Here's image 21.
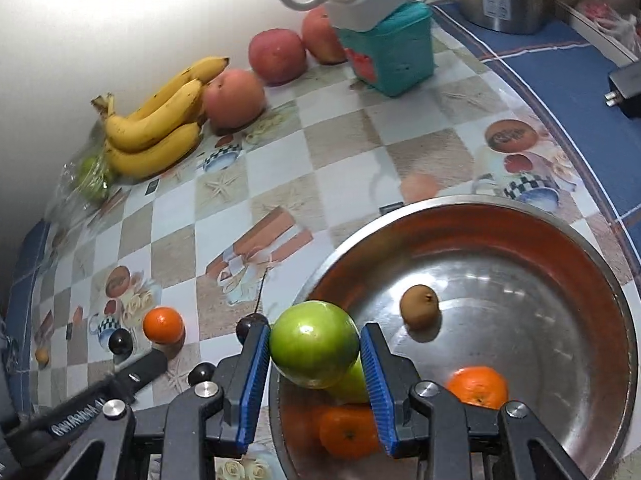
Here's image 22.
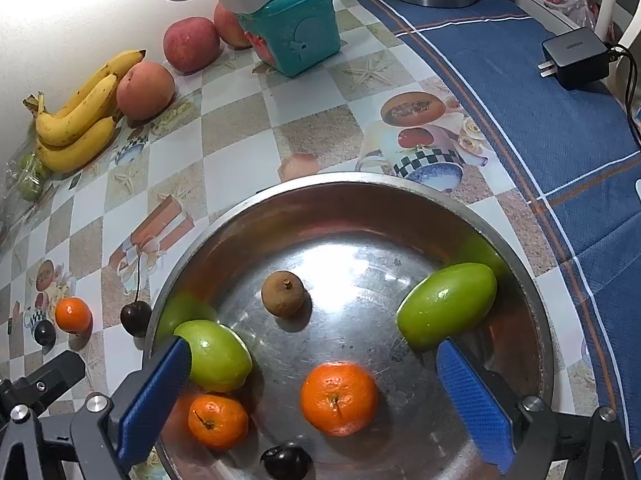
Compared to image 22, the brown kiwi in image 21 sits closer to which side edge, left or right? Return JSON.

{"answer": "right"}

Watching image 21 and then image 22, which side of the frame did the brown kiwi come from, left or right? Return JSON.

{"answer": "right"}

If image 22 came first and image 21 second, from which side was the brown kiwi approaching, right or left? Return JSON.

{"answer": "left"}

